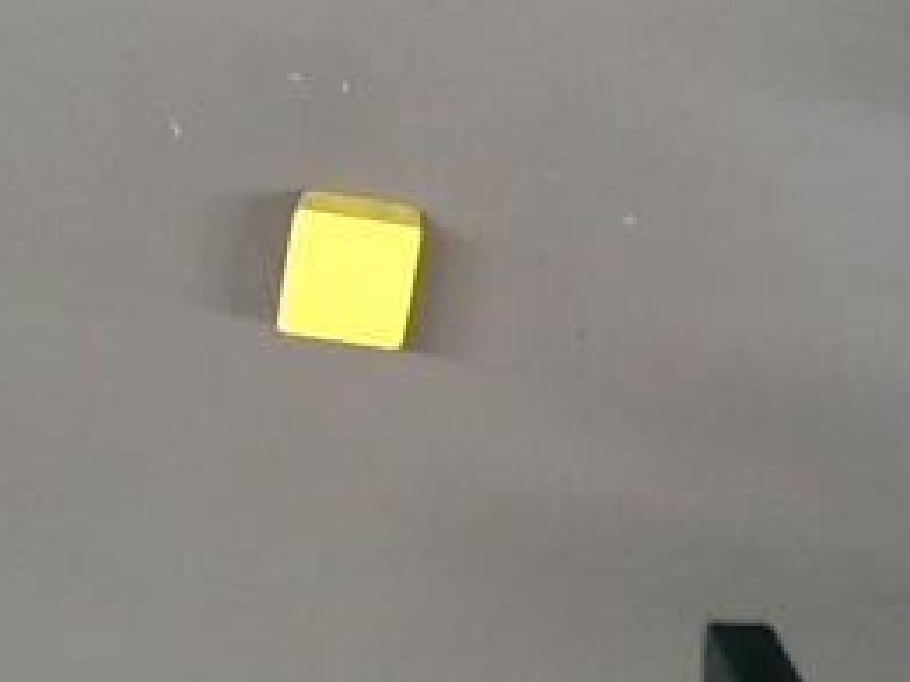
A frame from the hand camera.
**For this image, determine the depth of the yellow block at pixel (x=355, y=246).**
That's 0.52 m.

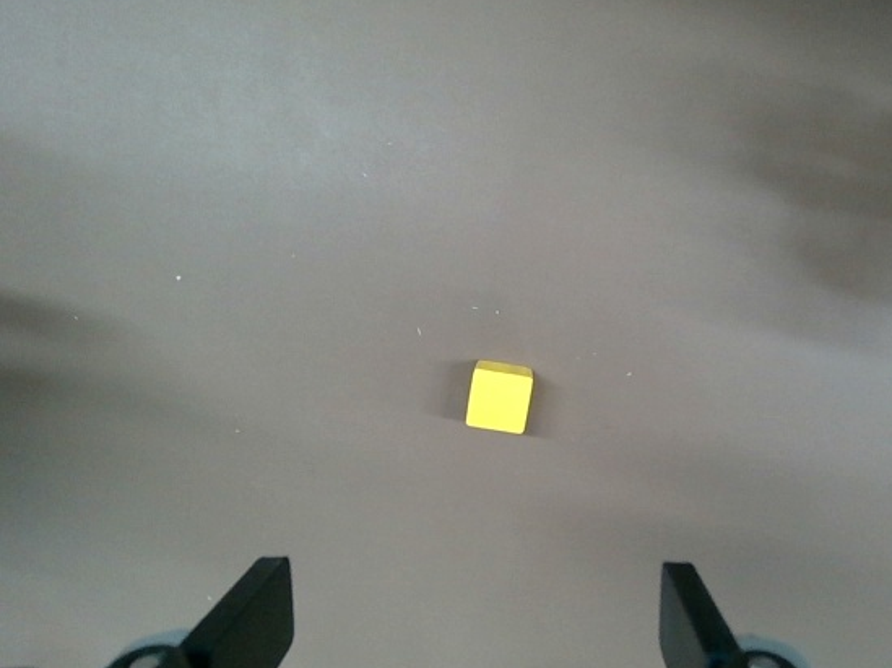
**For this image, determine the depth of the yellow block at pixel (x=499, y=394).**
That's 0.52 m.

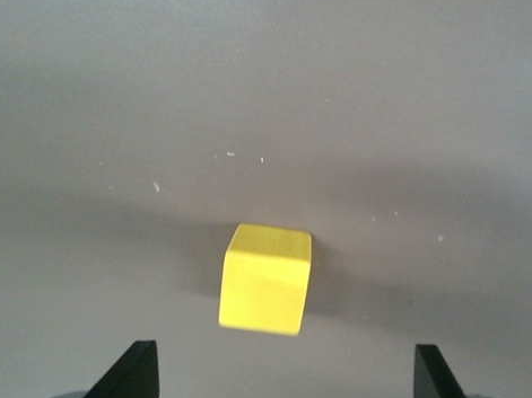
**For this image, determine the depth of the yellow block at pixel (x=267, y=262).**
That's 0.25 m.

